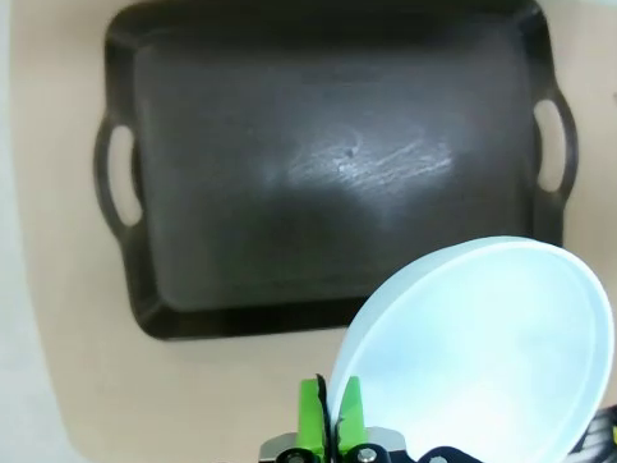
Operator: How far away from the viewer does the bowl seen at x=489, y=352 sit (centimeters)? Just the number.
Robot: 16.1
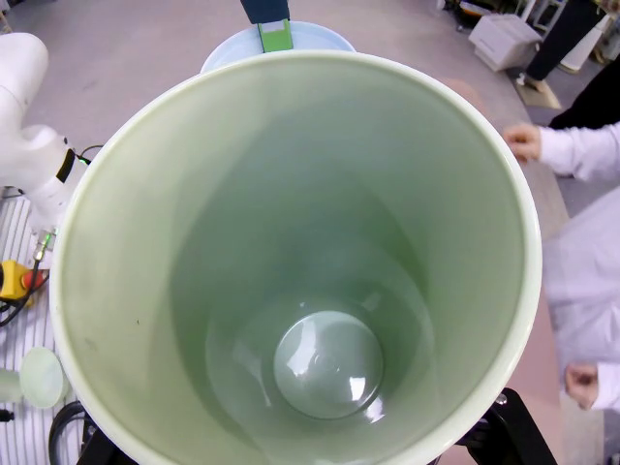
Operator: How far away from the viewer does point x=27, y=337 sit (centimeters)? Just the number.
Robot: 51.7
